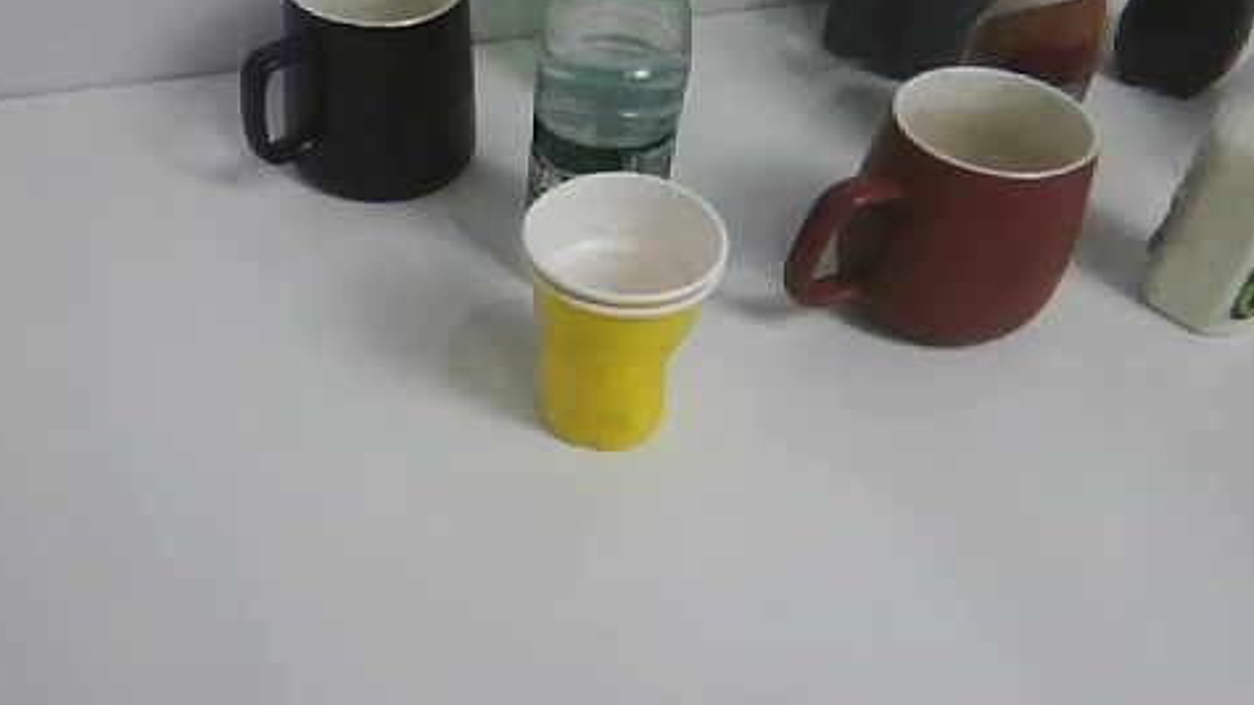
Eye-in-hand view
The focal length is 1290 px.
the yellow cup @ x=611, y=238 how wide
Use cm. 5.5 cm
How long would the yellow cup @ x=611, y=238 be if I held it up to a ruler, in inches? 3.9 in
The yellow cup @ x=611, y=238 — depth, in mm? 486 mm
